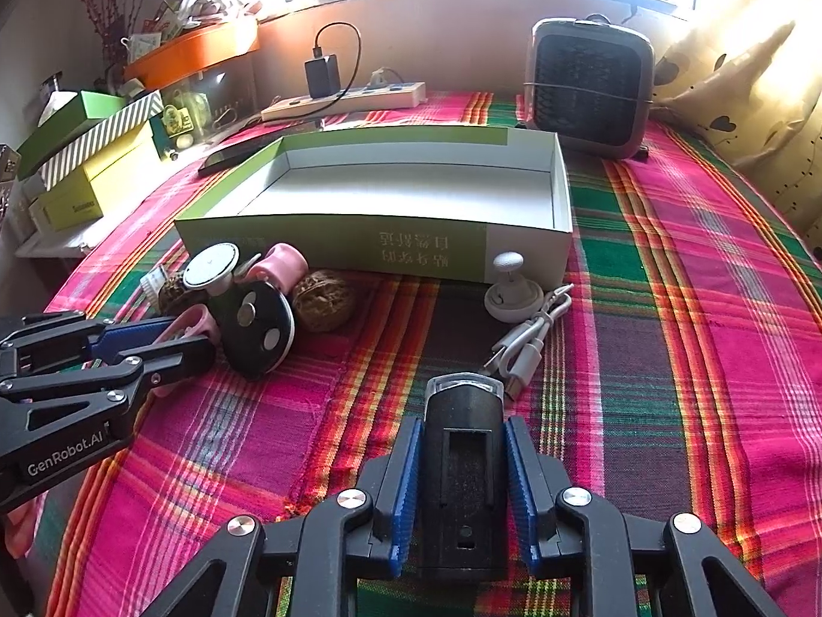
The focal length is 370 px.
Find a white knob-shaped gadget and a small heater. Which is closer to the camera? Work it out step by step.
White knob-shaped gadget: at (511, 293), depth ≈ 15.6 cm
Small heater: at (590, 88), depth ≈ 25.5 cm
Compare the depths: 15.6 < 25.5
Closer: white knob-shaped gadget
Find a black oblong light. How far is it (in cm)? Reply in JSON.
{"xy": [462, 473], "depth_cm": 10.2}
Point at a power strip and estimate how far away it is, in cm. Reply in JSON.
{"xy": [347, 98], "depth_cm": 43.0}
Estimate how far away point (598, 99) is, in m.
0.259
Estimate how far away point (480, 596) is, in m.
0.092
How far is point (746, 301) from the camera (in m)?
0.176
